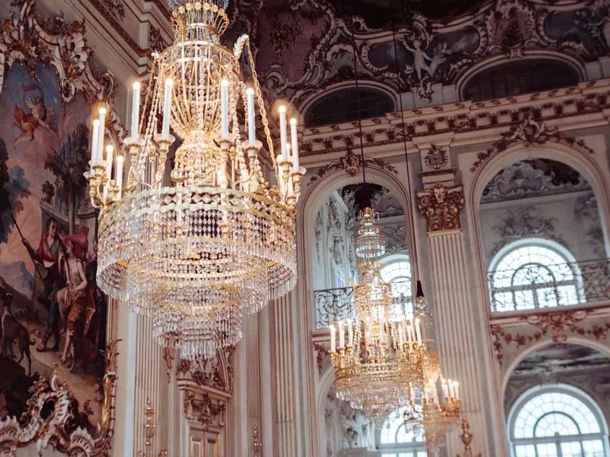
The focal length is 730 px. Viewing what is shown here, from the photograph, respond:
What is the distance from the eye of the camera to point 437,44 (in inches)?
524

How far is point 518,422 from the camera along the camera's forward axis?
18572 mm

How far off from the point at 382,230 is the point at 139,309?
14.1 metres

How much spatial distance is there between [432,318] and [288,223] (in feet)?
23.4

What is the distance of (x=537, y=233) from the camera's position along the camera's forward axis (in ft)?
60.5

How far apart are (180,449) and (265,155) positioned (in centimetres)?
574

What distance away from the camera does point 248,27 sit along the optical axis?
1354cm

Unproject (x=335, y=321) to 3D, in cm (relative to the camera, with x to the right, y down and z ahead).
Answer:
(46, 141, 1114)

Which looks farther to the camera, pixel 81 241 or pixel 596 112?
pixel 596 112

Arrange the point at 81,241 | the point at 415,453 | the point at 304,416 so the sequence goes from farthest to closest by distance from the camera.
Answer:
1. the point at 415,453
2. the point at 304,416
3. the point at 81,241

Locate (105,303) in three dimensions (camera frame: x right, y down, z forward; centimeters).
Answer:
(-207, 78, 765)

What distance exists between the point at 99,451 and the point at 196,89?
3.86 meters

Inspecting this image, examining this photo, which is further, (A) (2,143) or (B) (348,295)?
(B) (348,295)

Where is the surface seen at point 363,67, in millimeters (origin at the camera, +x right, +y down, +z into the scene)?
(1092, -2994, 13672)

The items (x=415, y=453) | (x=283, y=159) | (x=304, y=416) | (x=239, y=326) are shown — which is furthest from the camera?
(x=415, y=453)

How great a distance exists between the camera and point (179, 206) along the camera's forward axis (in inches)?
184

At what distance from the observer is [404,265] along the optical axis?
19603 mm

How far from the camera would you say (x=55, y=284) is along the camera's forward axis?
6844 millimetres

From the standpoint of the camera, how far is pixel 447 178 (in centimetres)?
1237

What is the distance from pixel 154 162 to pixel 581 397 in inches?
623

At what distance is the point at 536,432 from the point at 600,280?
7.85 metres

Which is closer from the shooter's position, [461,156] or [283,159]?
[283,159]

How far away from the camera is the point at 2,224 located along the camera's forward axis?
20.4ft
